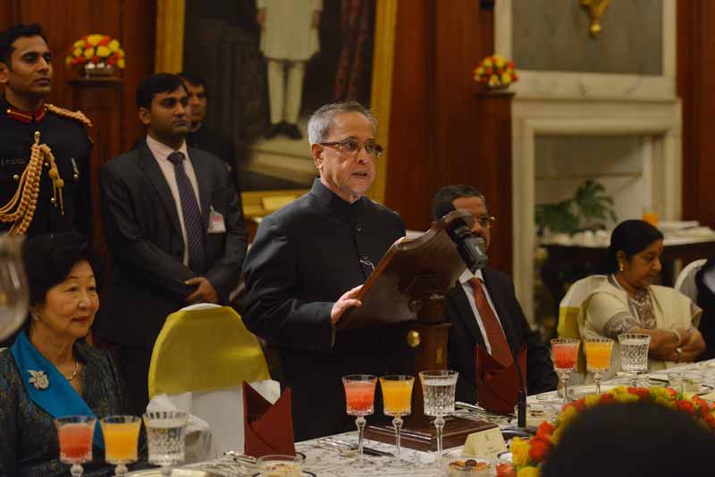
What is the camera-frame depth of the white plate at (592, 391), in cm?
551.7
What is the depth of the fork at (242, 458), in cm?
432.5
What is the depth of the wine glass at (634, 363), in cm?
544.3
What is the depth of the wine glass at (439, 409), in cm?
442.9
